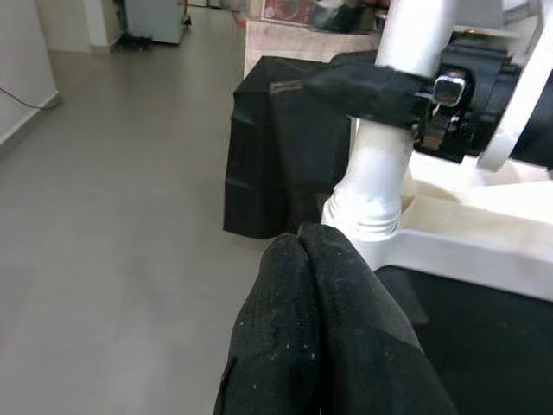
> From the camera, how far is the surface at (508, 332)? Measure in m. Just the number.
0.244
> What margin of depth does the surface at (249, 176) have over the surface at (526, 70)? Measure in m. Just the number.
0.751
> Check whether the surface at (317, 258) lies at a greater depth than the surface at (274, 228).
no
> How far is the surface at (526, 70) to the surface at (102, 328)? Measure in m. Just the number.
1.001
